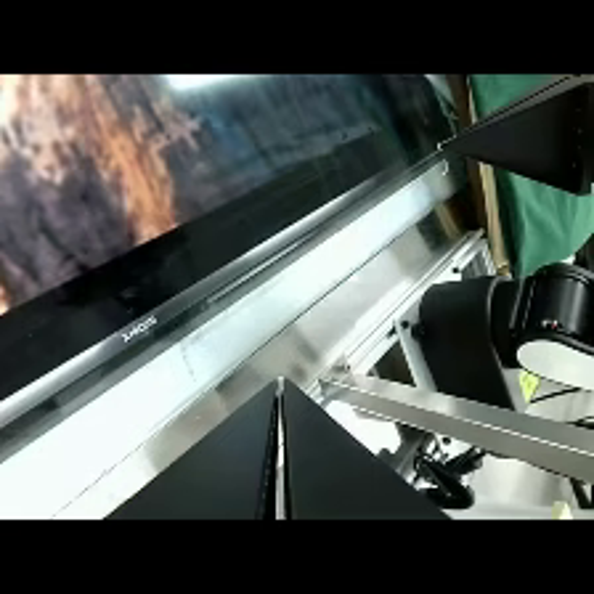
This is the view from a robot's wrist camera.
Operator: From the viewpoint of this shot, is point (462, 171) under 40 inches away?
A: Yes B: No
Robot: A
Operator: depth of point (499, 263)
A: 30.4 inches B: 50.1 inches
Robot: A
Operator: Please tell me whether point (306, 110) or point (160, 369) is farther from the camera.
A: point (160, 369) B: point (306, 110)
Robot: B
